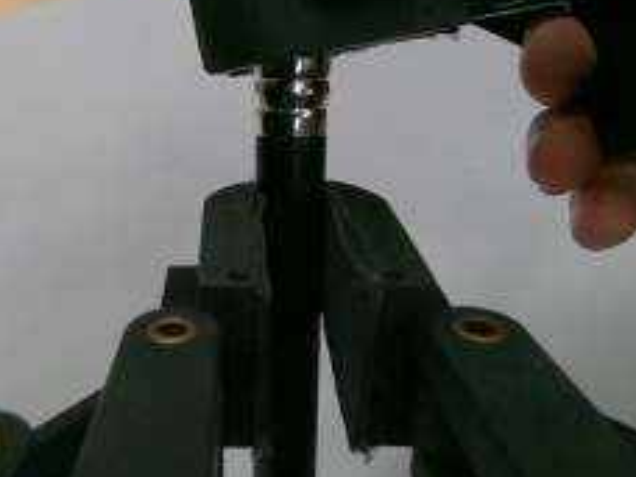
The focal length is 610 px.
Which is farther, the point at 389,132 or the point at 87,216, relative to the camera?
the point at 389,132

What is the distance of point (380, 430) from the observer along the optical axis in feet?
0.270

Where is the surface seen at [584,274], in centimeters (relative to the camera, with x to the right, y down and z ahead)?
(11.8, 1.6, 29.5)

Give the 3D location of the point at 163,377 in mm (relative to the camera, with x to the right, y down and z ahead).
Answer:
(-16, 14, 62)

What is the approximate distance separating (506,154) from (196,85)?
18.2cm

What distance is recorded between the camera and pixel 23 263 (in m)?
0.249

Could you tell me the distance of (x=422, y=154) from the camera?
340mm

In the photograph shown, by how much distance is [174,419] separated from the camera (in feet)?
0.185

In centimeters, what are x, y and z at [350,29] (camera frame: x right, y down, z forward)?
(0.4, -2.4, 7.0)

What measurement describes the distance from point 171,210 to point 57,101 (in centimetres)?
11.3

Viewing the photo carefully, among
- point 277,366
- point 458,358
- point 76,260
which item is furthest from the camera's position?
point 76,260

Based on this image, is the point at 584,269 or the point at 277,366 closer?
the point at 277,366

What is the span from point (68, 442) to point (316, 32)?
5.3cm

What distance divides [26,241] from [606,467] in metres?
0.256

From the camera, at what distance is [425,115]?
36.5 centimetres

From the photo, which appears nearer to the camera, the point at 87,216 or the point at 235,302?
the point at 235,302

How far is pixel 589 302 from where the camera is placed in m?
0.284

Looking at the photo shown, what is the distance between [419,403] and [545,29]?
93mm

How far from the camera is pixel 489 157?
13.59 inches

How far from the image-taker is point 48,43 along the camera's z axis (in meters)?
0.367

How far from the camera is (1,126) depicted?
1.009ft

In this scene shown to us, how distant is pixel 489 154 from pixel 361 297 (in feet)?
0.940

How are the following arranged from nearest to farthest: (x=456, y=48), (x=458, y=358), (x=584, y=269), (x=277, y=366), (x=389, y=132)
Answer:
(x=458, y=358)
(x=277, y=366)
(x=584, y=269)
(x=389, y=132)
(x=456, y=48)
